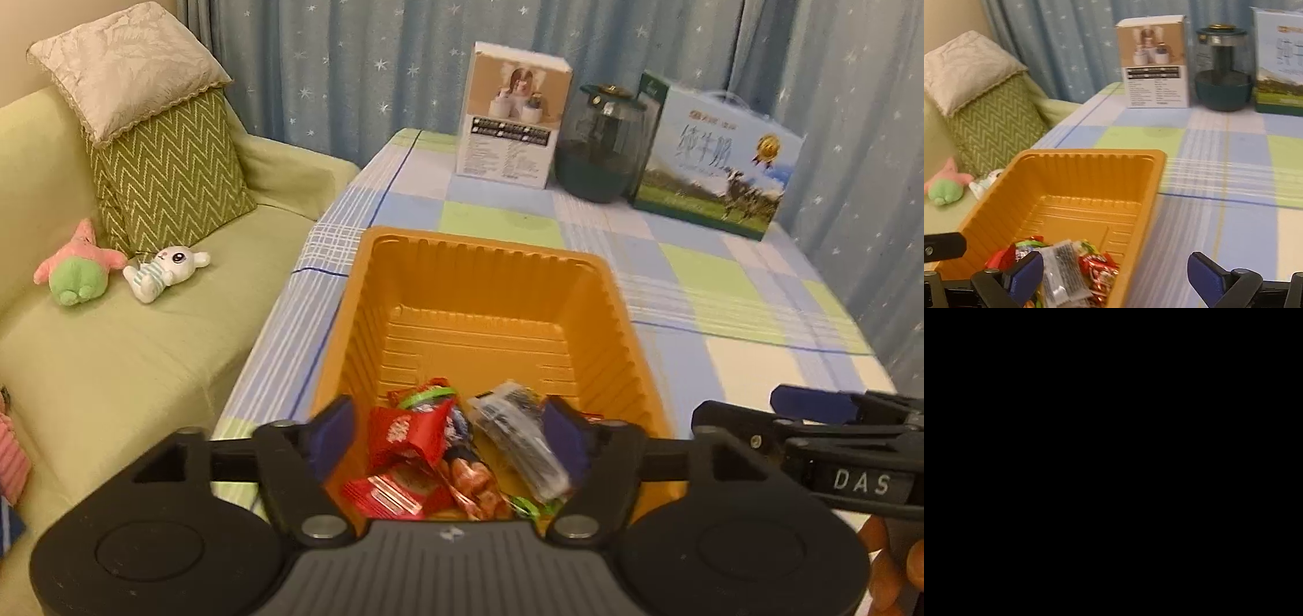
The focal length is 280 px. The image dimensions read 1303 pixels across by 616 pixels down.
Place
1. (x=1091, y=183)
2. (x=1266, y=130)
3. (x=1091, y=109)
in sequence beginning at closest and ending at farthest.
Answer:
(x=1091, y=183)
(x=1266, y=130)
(x=1091, y=109)

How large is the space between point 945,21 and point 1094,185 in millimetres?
1418

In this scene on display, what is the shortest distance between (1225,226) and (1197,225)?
0.108 feet

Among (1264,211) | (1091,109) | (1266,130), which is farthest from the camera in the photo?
(1091,109)

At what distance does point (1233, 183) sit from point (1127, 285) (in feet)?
0.758

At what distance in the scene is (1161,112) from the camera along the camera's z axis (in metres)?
0.580

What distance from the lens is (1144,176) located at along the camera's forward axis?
0.350 meters

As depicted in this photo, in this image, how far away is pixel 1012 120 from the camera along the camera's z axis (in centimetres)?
116.4

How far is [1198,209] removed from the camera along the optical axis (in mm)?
337

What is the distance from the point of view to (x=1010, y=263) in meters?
0.273

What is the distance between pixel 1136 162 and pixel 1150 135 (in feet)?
0.545

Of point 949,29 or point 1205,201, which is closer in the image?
point 1205,201

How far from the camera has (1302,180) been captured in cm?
33.6

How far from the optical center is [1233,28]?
18.89 inches

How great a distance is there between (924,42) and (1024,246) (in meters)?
1.371

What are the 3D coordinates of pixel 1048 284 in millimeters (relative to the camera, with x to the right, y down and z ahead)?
(-62, 121, 242)

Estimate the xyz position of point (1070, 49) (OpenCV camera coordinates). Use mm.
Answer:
(-191, -475, 1221)

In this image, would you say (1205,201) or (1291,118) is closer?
(1205,201)

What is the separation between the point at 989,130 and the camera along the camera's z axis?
1.105 m

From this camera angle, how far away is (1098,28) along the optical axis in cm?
102.3

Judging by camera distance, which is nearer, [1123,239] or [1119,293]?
[1119,293]

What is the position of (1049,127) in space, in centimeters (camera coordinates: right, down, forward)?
(-30.1, -13.2, 132.4)

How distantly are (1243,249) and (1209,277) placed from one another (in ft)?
0.672
